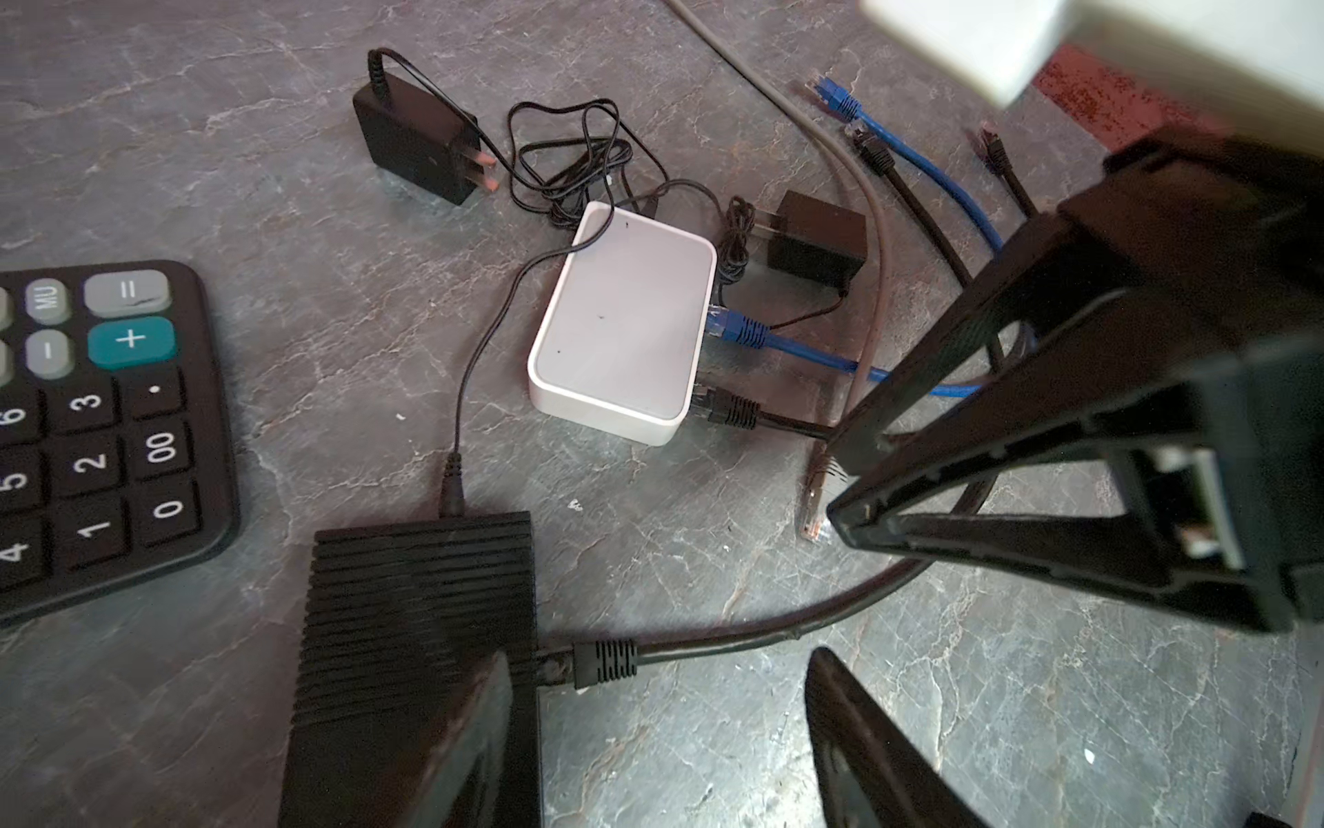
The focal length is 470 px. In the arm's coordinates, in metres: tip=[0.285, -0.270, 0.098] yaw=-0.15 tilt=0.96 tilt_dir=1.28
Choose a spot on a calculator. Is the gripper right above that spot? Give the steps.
Calculator: pixel (117, 455)
Spot straight below the gripper: (610, 677)
Error right in the image ≈ -0.164 m
Error up in the image ≈ 0.062 m
Image right, in the arm's axes = (cos(yaw), sin(yaw)) = (cos(-0.15), sin(-0.15)) = (0.989, -0.149)
Image up, in the arm's axes = (-sin(yaw), cos(yaw)) = (0.149, 0.989)
Move = error right · image right + error up · image up = -0.164 · (0.989, -0.149) + 0.062 · (0.149, 0.989) = (-0.153, 0.086) m
New position = tip + move = (0.285, -0.270) + (-0.153, 0.086) = (0.132, -0.184) m
Length of the move = √((-0.153)² + 0.086²) = 0.176 m
Lined up (within 0.02 m)? 0.176 ≥ 0.02, so no
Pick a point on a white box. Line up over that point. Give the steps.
White box: pixel (614, 357)
Spot straight below the gripper: (610, 677)
Error right in the image ≈ -0.003 m
Error up in the image ≈ 0.114 m
Image right, in the arm's axes = (cos(yaw), sin(yaw)) = (cos(-0.15), sin(-0.15)) = (0.989, -0.149)
Image up, in the arm's axes = (-sin(yaw), cos(yaw)) = (0.149, 0.989)
Move = error right · image right + error up · image up = -0.003 · (0.989, -0.149) + 0.114 · (0.149, 0.989) = (0.014, 0.113) m
New position = tip + move = (0.285, -0.270) + (0.014, 0.113) = (0.299, -0.157) m
Length of the move = √(0.014² + 0.113²) = 0.114 m
Lined up to begin with (within 0.02 m)? 0.114 ≥ 0.02, so no
